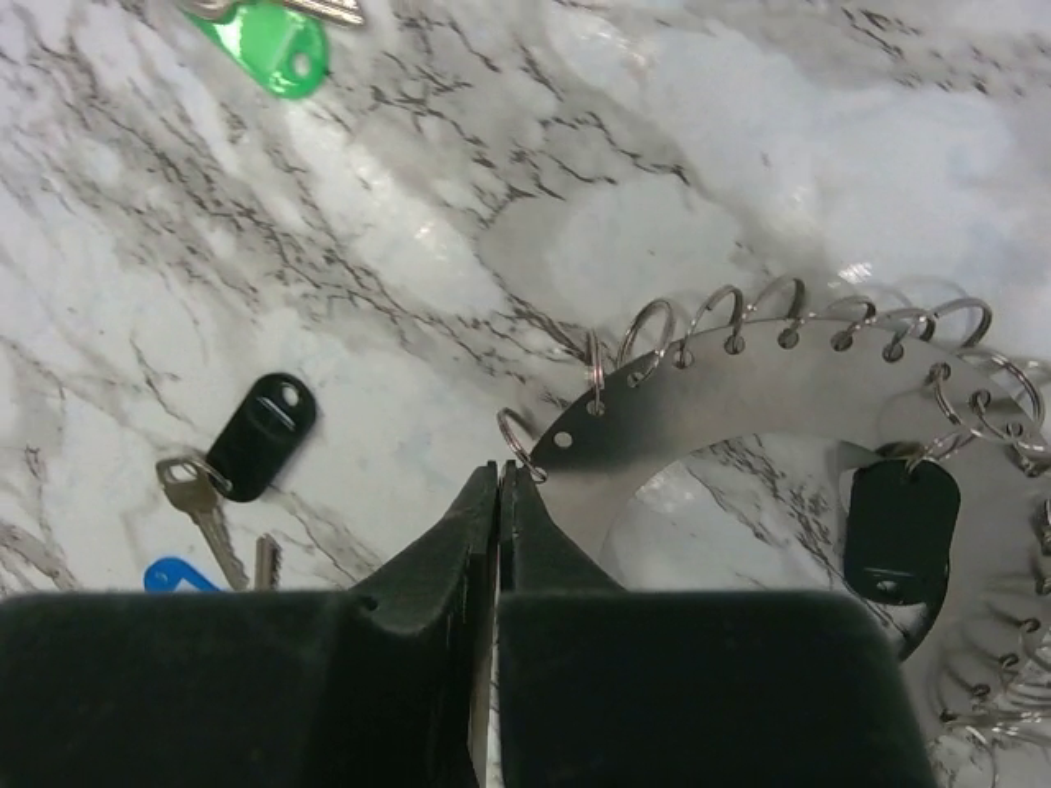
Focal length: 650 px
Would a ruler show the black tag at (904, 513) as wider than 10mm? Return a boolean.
True

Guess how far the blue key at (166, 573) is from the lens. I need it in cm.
Estimated at 23.0cm.

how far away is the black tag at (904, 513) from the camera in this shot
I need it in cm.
Depth: 15.1cm.

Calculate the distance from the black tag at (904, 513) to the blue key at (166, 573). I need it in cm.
Around 23.6cm, point to point.

